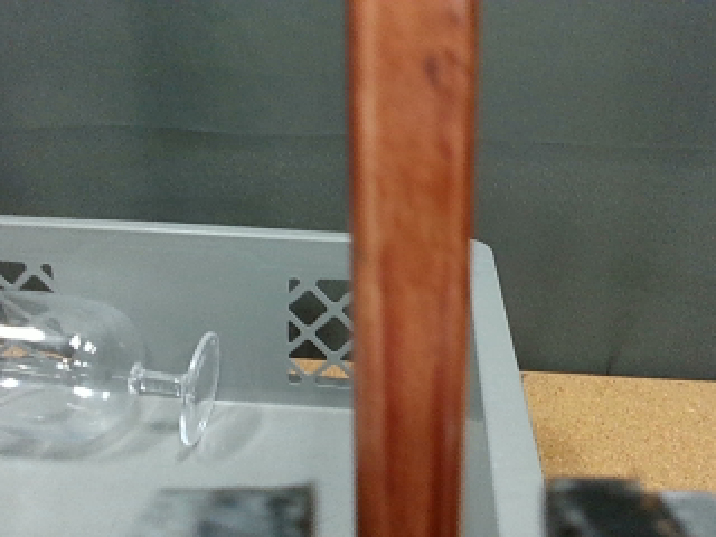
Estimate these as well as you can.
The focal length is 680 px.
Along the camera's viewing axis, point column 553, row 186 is 55.3 cm out.
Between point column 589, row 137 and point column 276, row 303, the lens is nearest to point column 276, row 303.
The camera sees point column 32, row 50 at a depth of 54.4 cm.
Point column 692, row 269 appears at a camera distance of 57.1 cm.
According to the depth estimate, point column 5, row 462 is 39.1 cm from the camera.
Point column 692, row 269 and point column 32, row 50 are 56.2 cm apart.
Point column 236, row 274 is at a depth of 42.7 cm.
